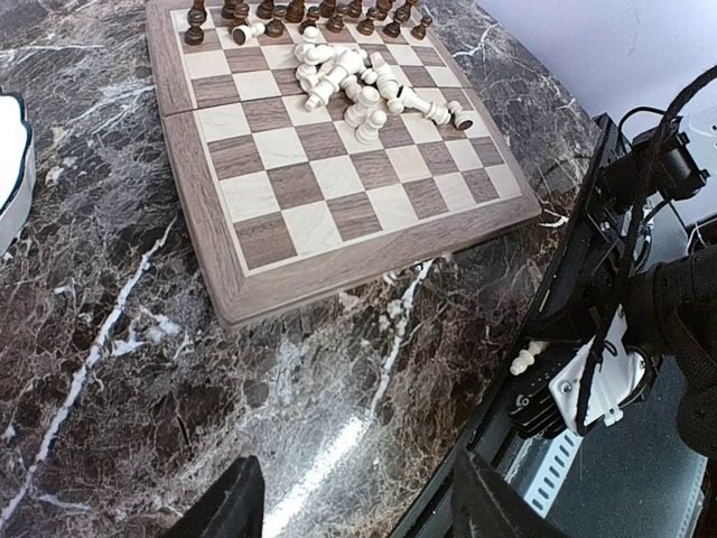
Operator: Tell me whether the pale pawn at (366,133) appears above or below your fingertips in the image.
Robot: above
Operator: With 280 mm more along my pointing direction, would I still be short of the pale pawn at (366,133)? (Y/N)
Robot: N
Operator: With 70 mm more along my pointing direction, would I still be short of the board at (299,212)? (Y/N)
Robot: Y
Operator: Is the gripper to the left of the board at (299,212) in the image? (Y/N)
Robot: N
